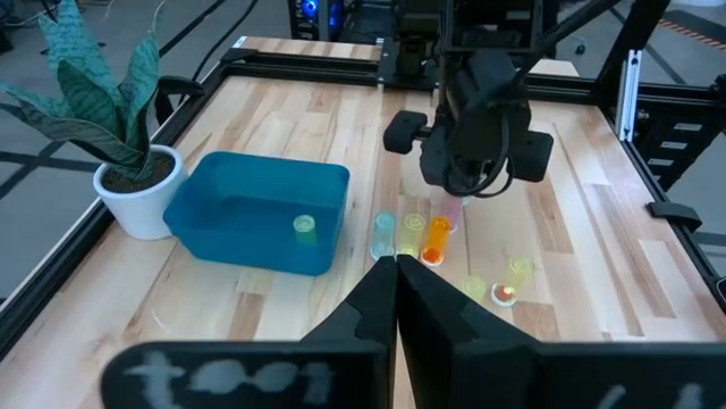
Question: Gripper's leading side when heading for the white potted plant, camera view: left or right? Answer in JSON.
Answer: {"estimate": "left"}

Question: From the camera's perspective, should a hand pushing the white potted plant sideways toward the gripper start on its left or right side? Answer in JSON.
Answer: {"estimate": "left"}

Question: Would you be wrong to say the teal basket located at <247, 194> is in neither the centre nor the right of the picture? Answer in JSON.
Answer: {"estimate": "no"}

